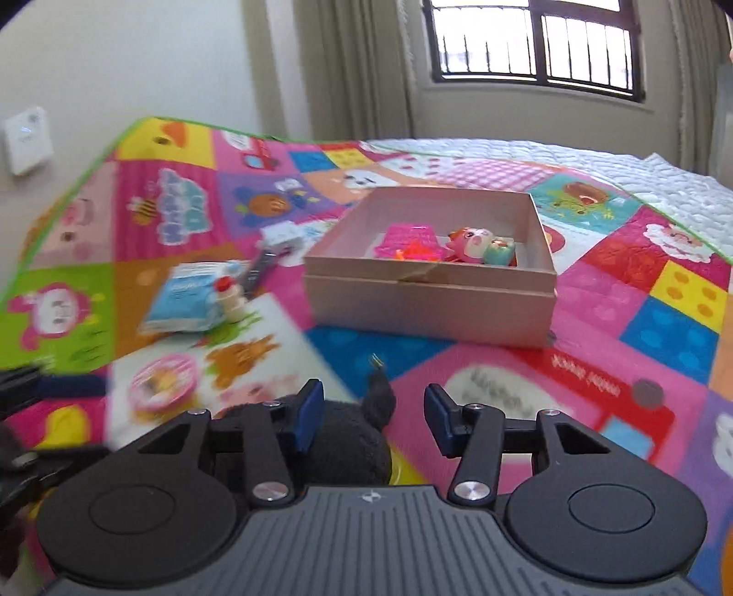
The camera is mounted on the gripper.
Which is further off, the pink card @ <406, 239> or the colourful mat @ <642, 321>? the pink card
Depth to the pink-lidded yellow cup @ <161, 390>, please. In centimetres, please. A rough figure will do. 19 centimeters
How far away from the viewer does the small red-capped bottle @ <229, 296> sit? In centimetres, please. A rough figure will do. 32 centimeters
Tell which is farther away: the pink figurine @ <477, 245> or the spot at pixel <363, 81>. the spot at pixel <363, 81>
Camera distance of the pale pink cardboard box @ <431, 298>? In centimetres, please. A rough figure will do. 25 centimeters
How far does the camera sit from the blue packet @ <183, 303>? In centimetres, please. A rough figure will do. 31 centimeters
